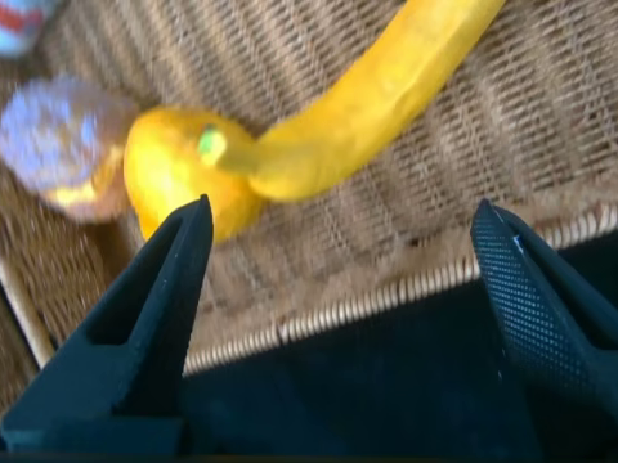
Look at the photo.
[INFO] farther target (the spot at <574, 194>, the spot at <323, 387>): The spot at <323, 387>
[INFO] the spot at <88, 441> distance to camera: 61 mm
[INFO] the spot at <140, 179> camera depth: 190 mm
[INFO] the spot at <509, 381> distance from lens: 226 mm
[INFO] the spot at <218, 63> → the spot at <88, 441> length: 218 mm
